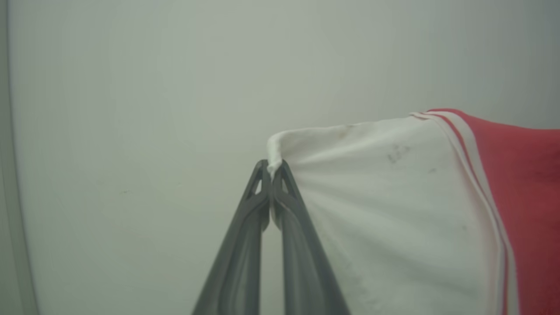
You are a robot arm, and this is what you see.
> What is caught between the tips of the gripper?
A corner of a piece of fabric is held between the gripper's tips.
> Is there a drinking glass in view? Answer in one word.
No
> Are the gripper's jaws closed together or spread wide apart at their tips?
The jaws are closed together at their tips.
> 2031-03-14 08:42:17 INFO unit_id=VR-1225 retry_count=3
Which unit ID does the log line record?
VR-1225
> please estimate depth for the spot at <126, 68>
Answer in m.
0.440 m.
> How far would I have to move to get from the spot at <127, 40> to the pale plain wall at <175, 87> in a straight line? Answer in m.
0.134 m.
